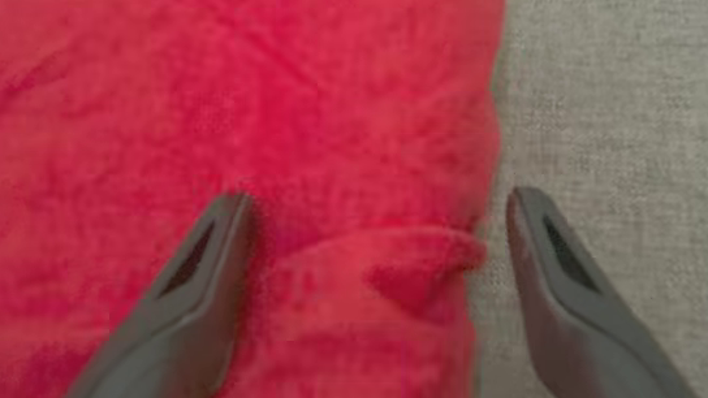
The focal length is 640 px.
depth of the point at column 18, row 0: 12 cm
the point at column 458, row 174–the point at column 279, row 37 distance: 4 cm
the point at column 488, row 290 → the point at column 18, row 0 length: 10 cm
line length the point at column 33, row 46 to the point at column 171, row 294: 6 cm
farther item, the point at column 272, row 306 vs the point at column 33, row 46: the point at column 33, row 46
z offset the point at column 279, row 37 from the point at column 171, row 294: 3 cm
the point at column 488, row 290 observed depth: 12 cm
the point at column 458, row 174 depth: 10 cm
